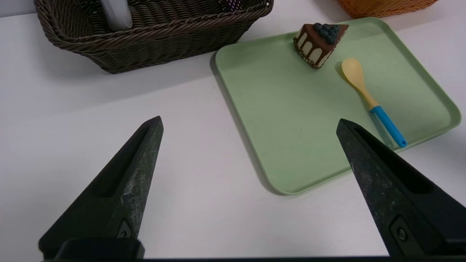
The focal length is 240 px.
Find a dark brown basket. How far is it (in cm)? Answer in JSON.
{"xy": [182, 29], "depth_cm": 29.3}
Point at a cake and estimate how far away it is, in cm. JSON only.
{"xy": [318, 38], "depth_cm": 39.1}
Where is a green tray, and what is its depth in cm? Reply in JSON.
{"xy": [292, 98], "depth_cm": 38.6}
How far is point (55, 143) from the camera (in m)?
0.31
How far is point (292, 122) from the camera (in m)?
0.37
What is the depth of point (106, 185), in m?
0.07
